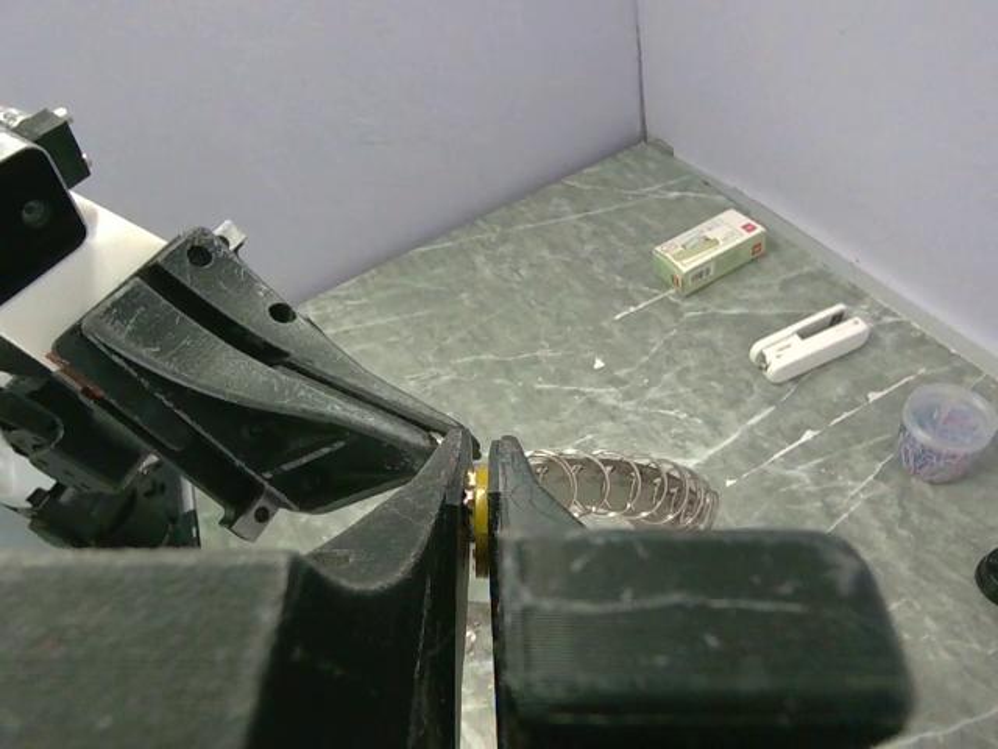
Counting pixel columns from the left edge, does the white clip come after the middle column? Answer in JSON.

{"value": "yes"}

If you faced the camera, which of your ears, left or right, would be farther from the white clip? Answer in JSON.

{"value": "right"}

